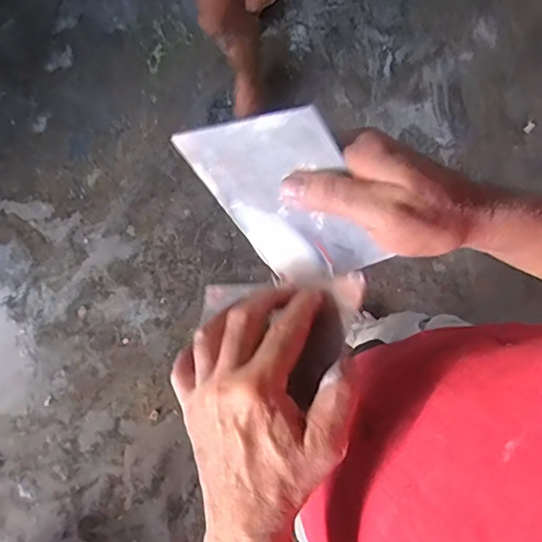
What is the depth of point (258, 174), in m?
0.332
